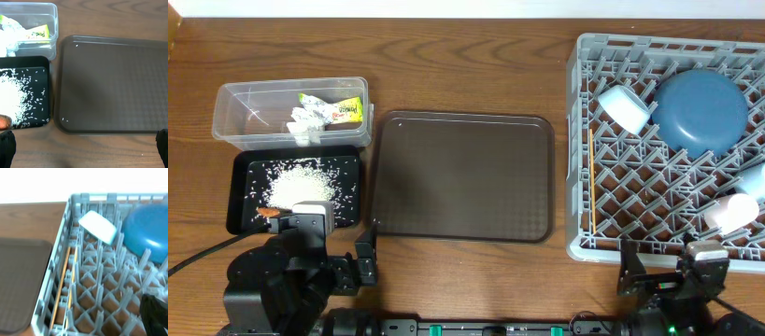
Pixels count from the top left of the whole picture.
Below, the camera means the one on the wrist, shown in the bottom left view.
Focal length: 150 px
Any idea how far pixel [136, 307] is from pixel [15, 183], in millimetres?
654 millimetres.

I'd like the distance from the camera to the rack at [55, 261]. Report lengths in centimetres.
34.7 centimetres.

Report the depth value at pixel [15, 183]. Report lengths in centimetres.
62.7 centimetres.

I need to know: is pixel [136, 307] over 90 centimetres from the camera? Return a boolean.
False

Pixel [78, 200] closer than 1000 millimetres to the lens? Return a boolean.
True

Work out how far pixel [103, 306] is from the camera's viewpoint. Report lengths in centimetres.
35.9 centimetres.

